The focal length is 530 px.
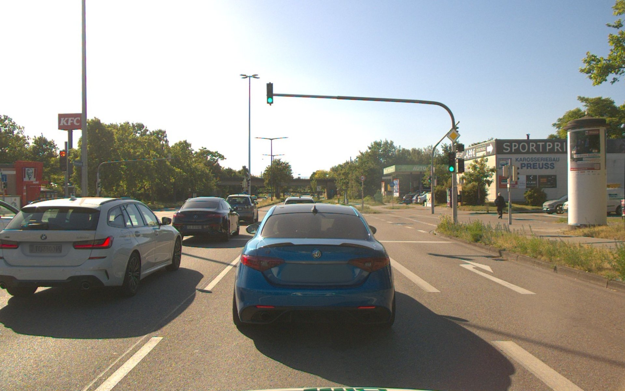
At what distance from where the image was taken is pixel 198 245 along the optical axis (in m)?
16.2

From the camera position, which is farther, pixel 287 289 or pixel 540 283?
pixel 540 283

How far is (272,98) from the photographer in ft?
72.2

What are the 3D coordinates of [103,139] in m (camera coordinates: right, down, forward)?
(-27.58, -6.48, 67.66)

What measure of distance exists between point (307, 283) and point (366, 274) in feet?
2.01

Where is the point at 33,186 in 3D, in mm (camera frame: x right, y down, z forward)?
(-39300, -759, 72778)

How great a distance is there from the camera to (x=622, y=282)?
9.25 meters

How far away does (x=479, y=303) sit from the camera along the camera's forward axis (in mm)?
7791

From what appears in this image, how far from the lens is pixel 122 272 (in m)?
7.50

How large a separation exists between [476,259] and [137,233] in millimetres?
8803

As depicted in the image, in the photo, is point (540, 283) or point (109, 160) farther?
point (109, 160)

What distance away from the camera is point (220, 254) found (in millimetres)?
13752

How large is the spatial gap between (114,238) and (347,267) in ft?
12.5

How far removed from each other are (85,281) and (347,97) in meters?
17.0

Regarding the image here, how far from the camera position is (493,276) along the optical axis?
10.7 meters

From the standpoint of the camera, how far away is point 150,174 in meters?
79.6

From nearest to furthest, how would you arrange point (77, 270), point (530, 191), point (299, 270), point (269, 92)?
point (299, 270), point (77, 270), point (269, 92), point (530, 191)

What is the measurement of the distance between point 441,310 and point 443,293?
4.66 ft

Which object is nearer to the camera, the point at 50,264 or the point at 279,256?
the point at 279,256

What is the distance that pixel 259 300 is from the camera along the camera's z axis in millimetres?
5257

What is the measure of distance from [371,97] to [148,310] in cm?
1689

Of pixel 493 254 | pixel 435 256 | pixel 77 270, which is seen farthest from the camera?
pixel 493 254

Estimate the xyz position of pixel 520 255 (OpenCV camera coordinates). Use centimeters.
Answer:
(526, 155, 1359)
